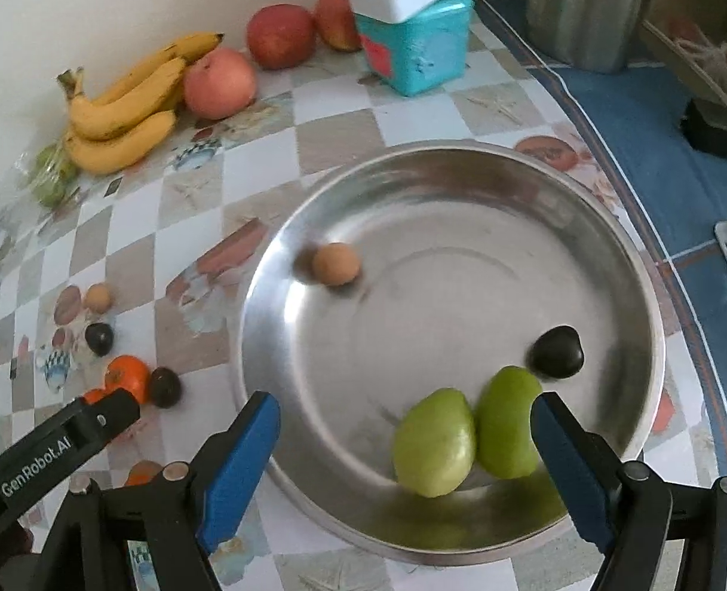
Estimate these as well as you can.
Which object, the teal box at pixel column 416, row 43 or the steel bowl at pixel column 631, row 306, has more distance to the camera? the teal box
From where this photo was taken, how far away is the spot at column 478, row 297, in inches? 8.3in
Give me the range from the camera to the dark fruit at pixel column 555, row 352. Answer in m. 0.171m
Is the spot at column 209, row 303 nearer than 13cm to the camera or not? no
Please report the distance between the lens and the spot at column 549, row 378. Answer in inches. 7.2in
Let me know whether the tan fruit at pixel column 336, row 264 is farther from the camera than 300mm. no
